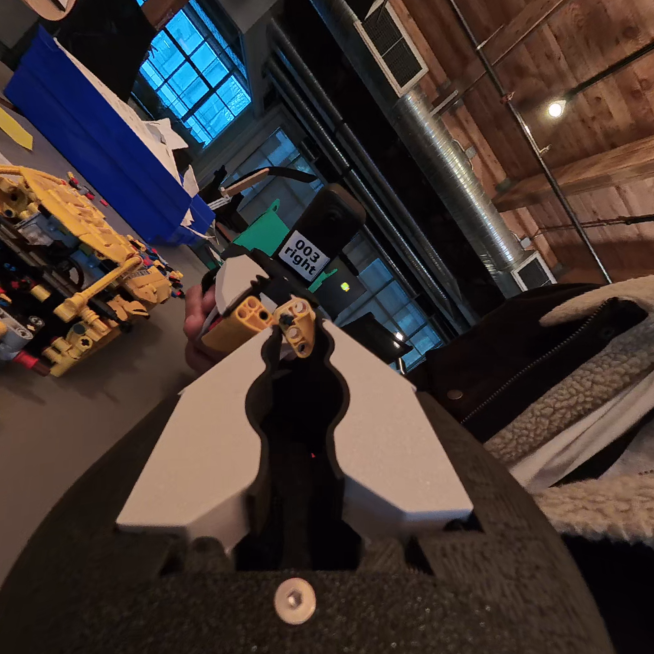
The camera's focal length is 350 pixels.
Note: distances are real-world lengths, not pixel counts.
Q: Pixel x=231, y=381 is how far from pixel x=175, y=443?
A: 2.5cm or so.
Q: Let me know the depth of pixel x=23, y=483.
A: Roughly 13.3cm from the viewpoint.
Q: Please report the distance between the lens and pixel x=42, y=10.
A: Its depth is about 38.9cm.
